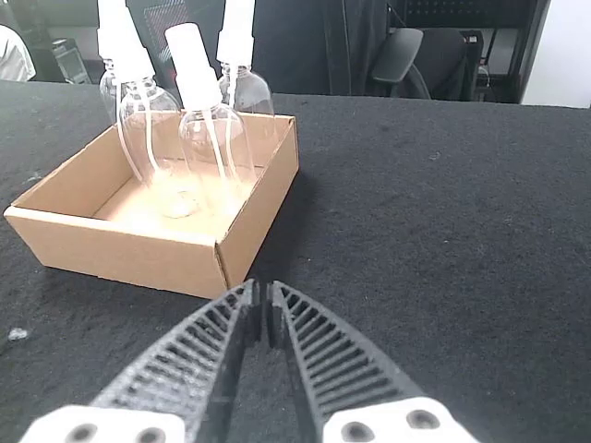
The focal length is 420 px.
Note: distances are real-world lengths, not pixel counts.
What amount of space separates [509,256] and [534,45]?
159.7 cm

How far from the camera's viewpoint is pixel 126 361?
9.30 inches

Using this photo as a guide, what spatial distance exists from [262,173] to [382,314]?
118mm

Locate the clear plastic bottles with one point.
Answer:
[213,149]

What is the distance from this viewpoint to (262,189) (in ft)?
0.922

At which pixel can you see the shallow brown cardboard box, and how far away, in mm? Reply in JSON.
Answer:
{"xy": [121, 244], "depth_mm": 252}

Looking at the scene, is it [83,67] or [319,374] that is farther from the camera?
[83,67]

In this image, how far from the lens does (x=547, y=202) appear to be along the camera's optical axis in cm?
28.4

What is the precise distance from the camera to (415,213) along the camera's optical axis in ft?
0.958

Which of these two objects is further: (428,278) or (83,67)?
(83,67)

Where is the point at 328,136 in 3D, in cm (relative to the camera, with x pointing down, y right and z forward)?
(-7.3, 3.5, 37.8)

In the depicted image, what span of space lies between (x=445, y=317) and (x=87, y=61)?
101.88 inches

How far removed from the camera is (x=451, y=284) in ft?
0.809

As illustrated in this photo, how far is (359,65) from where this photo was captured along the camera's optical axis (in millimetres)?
773

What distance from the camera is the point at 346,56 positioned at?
687 millimetres

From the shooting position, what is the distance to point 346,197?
313 millimetres

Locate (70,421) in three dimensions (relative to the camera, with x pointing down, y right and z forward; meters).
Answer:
(0.038, -0.040, 0.077)

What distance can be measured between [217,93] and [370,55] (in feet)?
2.088

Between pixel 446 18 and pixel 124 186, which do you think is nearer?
pixel 124 186
